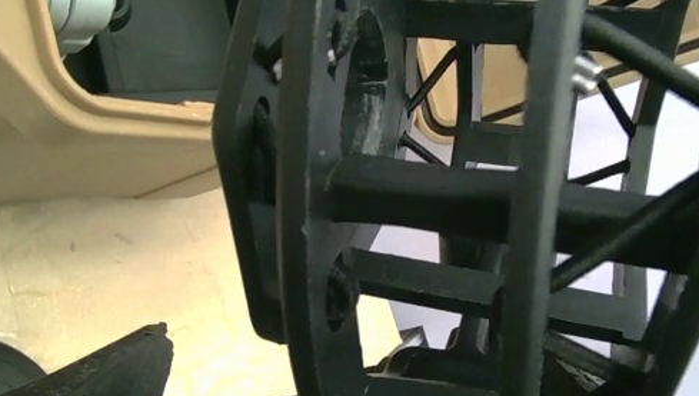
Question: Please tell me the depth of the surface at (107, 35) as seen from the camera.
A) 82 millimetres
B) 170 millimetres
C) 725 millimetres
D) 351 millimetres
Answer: D

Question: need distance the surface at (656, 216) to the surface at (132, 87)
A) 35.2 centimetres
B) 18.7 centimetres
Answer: A

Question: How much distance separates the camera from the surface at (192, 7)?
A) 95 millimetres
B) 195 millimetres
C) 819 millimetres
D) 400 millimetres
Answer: D

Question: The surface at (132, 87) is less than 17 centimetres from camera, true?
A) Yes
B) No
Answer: B

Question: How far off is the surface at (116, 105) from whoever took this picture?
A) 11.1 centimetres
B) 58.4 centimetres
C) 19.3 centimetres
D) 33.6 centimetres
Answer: C

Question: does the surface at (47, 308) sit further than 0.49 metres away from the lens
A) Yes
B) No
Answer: B

